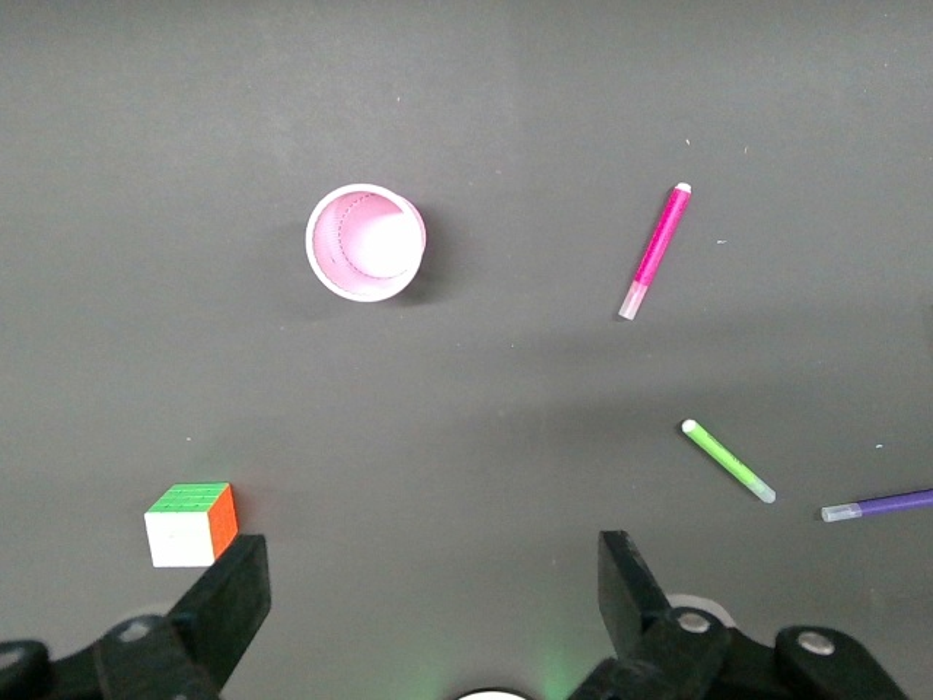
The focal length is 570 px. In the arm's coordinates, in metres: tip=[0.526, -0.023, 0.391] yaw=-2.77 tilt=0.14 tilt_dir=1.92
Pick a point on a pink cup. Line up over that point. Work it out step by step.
Pink cup: at (366, 241)
Going straight down, the gripper lands at: (461, 326)
Error right in the picture ≈ -0.086 m
Error up in the picture ≈ 0.084 m
Picture right, in the arm's axes = (cos(yaw), sin(yaw)) = (cos(-2.77), sin(-2.77)) = (-0.932, -0.363)
Picture up, in the arm's axes = (-sin(yaw), cos(yaw)) = (0.363, -0.932)
Move = error right * picture right + error up * picture up = -0.086 * (-0.932, -0.363) + 0.084 * (0.363, -0.932) = (0.111, -0.047) m
Goal = tip + move = (0.526, -0.023) + (0.111, -0.047) = (0.637, -0.070) m
Length of the move = sqrt(0.111^2 + (-0.047)^2) = 0.121 m
Lined up before moving (within 0.02 m)? 0.121 >= 0.02, so no
